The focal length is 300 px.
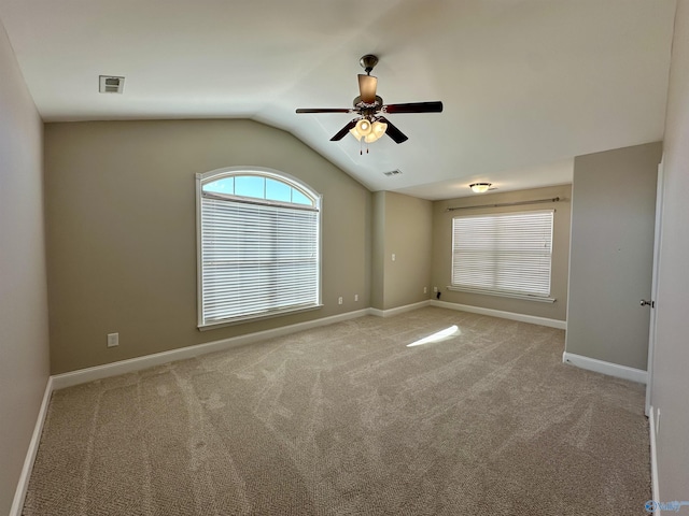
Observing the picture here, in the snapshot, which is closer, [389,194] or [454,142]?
[454,142]

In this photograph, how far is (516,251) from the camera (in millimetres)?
5516

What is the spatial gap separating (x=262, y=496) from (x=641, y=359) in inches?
150

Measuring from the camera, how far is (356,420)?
235cm

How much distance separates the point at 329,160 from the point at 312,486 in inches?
177

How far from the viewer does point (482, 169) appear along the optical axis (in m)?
4.12

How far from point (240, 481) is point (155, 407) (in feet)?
4.05

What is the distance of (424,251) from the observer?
6605mm

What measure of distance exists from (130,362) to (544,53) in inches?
190

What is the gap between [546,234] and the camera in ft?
16.8

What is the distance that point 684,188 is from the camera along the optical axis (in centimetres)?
130

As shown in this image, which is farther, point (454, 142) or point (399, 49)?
point (454, 142)

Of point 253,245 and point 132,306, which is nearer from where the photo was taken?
point 132,306

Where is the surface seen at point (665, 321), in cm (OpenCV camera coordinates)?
(188, 37, 173)

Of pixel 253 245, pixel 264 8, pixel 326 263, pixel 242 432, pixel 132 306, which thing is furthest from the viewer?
pixel 326 263

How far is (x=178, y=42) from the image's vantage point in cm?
191

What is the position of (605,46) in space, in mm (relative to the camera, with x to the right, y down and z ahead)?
(1930, -1564, 2191)

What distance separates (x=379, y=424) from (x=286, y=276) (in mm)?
2752

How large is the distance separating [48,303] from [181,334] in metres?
1.23

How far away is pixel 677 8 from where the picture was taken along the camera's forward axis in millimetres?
1764

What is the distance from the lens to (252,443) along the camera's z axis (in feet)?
6.81

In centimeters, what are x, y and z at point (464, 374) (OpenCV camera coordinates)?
(129, 126, 319)

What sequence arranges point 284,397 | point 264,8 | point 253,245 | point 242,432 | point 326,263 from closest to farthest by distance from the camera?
point 264,8, point 242,432, point 284,397, point 253,245, point 326,263
